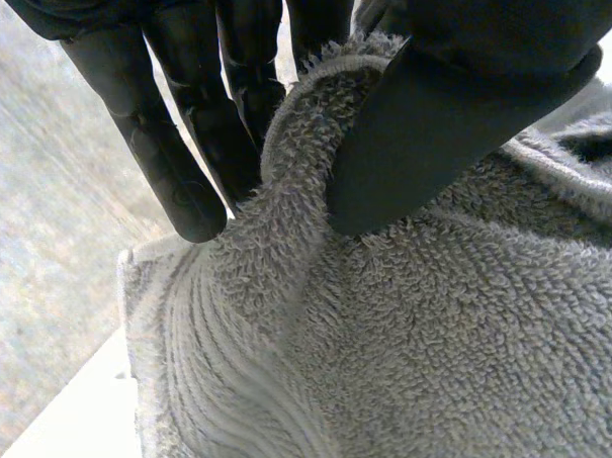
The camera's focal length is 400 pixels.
Q1. Depth reading at pixel (77, 158)? Reply in plain English.
A1. I'd say 578 millimetres.

Q2. So how far away from us is pixel (1, 187) in this picture? Reply in plain English.
A2. Pixel (1, 187) sits about 518 millimetres away.

Q3. Please report the distance between the lens and pixel (56, 343). Reply in plain English.
A3. It's 554 millimetres away.

Q4. Quick check: how far is pixel (56, 343) from pixel (33, 192)? Reply in plain English.
A4. Looks like 213 millimetres.

